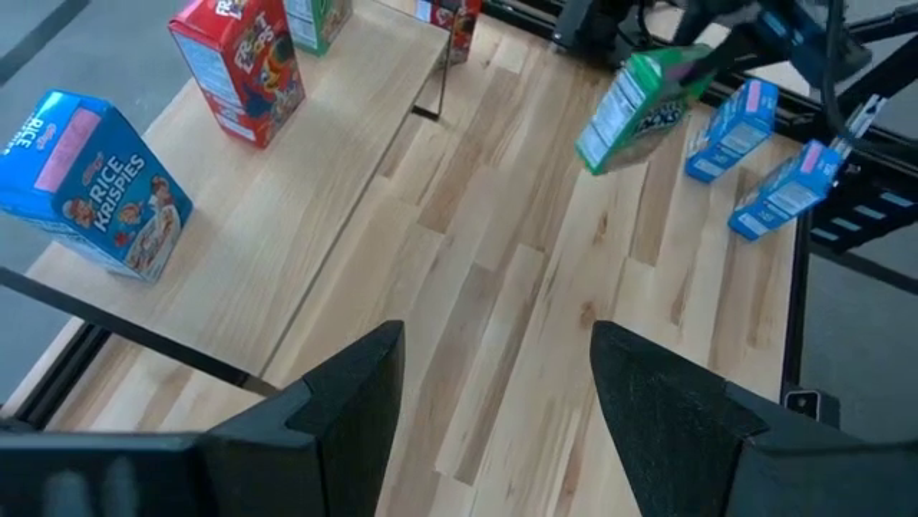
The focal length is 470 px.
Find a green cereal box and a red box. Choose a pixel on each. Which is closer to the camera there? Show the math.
Green cereal box: pixel (641, 108), depth ≈ 39.6 cm
Red box: pixel (231, 33), depth ≈ 31.2 cm
Comparison: 31.2 < 39.6
Closer to the camera: red box
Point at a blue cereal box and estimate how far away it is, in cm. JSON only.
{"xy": [740, 124], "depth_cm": 55.6}
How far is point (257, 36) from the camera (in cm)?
33.8
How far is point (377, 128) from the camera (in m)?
0.441
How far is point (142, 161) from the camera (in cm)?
31.3
